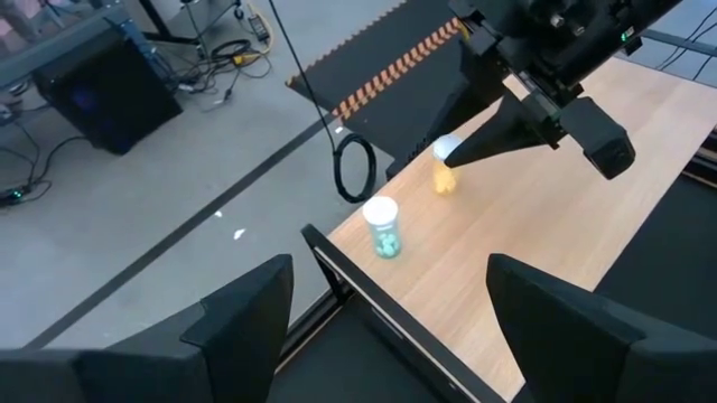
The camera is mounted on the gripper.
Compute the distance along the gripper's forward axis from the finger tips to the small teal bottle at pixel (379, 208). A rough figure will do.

around 160 mm

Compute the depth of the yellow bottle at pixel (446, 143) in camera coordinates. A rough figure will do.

around 291 mm

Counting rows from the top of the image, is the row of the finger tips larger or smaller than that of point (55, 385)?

smaller

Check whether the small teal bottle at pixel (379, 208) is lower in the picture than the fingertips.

no

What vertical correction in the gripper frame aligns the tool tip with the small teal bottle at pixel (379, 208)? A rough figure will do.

down 41 mm

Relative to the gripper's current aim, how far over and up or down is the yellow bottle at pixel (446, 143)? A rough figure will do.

right 57 mm; up 2 mm

